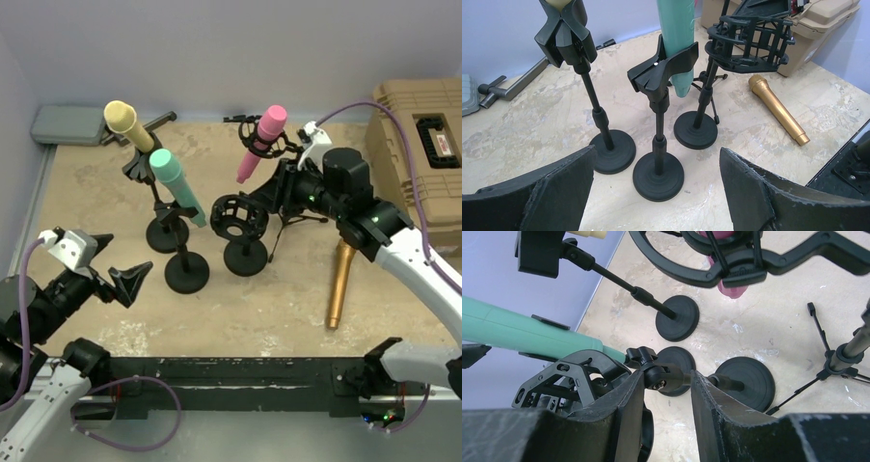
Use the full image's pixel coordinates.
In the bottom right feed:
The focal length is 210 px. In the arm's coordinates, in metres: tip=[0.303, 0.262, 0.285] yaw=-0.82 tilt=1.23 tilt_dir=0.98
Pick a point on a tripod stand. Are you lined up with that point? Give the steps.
Tripod stand: at (854, 346)
Going straight down, the gripper lands at: (750, 410)
Gap right in the image ~ 0.124 m
Gap up in the image ~ 0.032 m
Image right, in the arm's axes = (cos(yaw), sin(yaw)) = (cos(-0.82), sin(-0.82)) = (0.682, -0.731)
Image up, in the arm's axes = (-sin(yaw), cos(yaw)) = (0.731, 0.682)
Move = gap right * image right + gap up * image up = 0.124 * (0.682, -0.731) + 0.032 * (0.731, 0.682) = (0.108, -0.069) m
Goal = tip + move = (0.303, 0.262) + (0.108, -0.069) = (0.411, 0.193) m
Length of the move = sqrt(0.108**2 + (-0.069)**2) = 0.128 m
Lined up (within 0.02 m)? 0.128 >= 0.02, so no
